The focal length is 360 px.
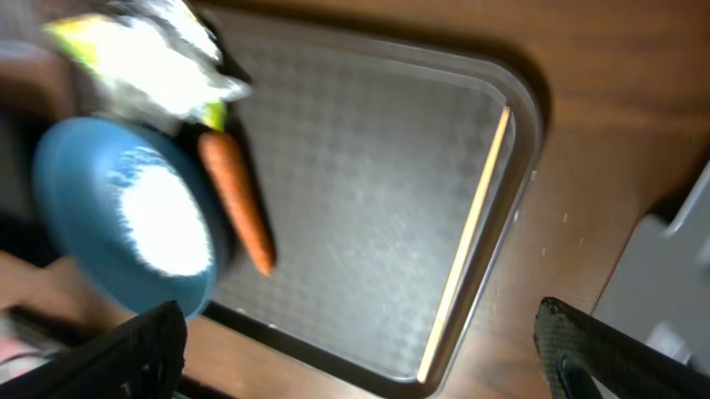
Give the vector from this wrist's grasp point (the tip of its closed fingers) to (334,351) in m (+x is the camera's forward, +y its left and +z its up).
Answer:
(0.257, 0.017, -0.116)

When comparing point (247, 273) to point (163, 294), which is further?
point (163, 294)

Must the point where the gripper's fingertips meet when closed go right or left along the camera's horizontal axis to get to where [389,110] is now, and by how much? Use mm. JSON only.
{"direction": "right", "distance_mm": 27}

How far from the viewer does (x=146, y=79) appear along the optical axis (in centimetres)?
28.4

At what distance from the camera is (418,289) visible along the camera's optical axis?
0.955 feet

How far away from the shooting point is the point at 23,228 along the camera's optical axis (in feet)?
1.351

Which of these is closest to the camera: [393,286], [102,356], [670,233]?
[102,356]

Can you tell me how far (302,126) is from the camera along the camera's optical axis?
27.7 cm

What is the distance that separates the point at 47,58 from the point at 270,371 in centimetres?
39.5

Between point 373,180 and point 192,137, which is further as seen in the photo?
point 192,137

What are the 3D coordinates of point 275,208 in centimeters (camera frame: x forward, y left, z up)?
(31.4, 6.6, -1.0)

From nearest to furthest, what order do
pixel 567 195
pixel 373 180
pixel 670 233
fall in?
pixel 670 233 < pixel 567 195 < pixel 373 180

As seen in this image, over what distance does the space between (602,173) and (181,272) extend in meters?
0.385

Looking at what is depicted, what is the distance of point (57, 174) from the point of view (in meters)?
0.340

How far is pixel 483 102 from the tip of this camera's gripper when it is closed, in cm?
18.2

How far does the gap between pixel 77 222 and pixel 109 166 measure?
7.1cm

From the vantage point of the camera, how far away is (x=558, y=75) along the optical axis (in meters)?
0.210

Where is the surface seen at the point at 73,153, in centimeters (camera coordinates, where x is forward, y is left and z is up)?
(33.3, 26.0, 4.2)

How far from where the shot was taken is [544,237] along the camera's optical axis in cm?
24.4

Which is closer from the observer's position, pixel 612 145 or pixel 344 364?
pixel 612 145

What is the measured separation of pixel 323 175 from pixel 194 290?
0.196 metres

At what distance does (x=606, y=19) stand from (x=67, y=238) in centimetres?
48.2

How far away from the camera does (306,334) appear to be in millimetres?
355

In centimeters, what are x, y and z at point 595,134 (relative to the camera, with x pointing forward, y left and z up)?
(21.3, -14.5, 3.8)

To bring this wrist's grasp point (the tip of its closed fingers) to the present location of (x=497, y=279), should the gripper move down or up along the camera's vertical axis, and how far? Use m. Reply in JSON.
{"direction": "down", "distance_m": 0.026}

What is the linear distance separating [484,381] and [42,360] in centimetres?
61.9

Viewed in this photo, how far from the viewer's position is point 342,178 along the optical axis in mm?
281
